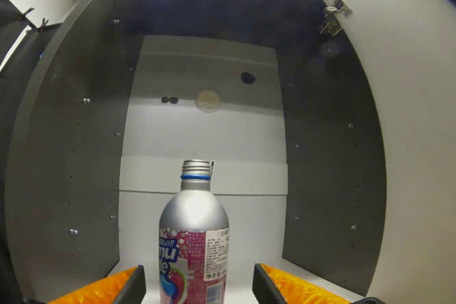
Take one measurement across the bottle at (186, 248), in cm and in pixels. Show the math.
Actual size ≈ 5.4 cm
Edge pixels: (158, 248), (228, 248)
Size in the image = 228 - 158 = 70 px
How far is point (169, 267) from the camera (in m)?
0.15
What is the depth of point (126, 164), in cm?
39.6
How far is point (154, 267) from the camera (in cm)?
35.5
